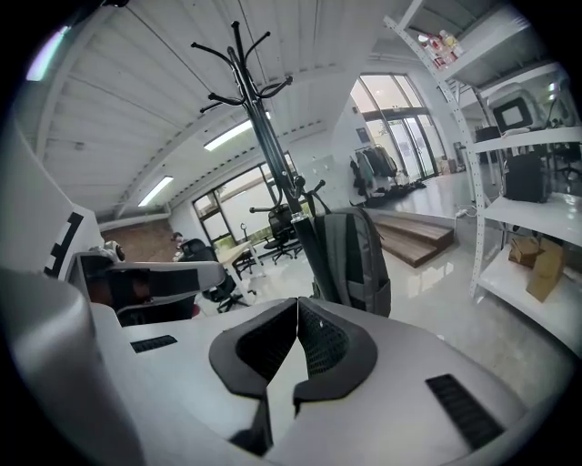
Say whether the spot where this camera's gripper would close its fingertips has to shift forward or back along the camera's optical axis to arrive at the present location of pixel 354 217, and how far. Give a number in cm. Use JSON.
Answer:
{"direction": "forward", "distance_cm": 23.0}

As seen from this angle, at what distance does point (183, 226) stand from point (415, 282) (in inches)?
225.25

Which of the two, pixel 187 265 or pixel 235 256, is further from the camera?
pixel 235 256

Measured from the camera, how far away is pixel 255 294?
2026mm

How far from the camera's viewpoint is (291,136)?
319.9 cm

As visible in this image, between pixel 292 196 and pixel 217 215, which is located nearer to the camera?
pixel 292 196

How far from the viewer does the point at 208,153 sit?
2.485 metres

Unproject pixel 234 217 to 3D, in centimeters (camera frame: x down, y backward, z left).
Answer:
(-45.1, -400.1, 197.5)

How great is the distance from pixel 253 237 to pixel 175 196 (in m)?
2.933

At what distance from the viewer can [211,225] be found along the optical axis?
160.55 inches

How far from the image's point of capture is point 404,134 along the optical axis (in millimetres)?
3269

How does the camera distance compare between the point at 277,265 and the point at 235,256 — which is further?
the point at 277,265

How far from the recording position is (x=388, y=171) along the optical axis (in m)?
2.908

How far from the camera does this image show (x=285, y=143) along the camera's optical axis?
324.8cm

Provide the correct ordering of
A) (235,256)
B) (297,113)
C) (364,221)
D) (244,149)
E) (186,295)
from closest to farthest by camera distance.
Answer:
(186,295) < (364,221) < (235,256) < (297,113) < (244,149)

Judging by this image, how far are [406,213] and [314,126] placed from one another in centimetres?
310.6

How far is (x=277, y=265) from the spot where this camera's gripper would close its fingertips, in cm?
287.6

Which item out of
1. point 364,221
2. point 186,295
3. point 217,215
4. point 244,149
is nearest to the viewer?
point 186,295

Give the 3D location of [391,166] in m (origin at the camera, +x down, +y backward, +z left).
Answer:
(-1.641, -2.845, -2.340)

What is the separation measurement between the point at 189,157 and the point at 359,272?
349.0 cm

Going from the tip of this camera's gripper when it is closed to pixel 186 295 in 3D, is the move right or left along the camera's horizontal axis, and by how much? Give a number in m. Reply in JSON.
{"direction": "left", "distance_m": 0.084}

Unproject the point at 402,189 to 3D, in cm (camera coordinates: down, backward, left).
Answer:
(-113.9, -311.2, -284.0)

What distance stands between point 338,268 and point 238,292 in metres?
2.028

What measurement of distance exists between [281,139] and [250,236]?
114.45 inches

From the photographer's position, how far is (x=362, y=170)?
3080 millimetres

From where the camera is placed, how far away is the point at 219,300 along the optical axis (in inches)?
58.38

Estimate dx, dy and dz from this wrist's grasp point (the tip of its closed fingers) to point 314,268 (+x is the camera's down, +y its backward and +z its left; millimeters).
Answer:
(59, -292, -56)
